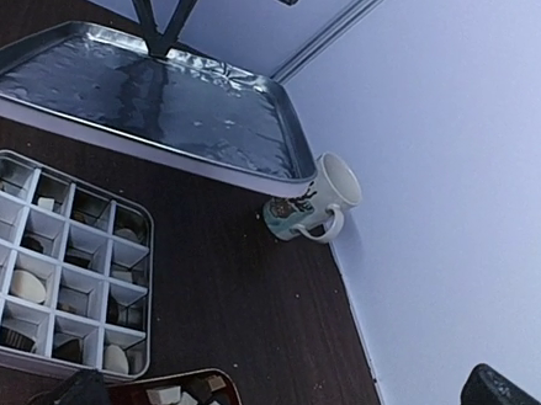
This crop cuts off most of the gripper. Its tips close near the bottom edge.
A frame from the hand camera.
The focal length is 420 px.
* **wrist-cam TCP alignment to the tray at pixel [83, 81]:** left 118 millimeters, up 46 millimeters
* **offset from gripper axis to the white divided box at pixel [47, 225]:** left 216 millimeters, down 96 millimeters
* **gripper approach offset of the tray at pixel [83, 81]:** 168 millimeters
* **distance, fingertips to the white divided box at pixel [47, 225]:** 334 millimeters
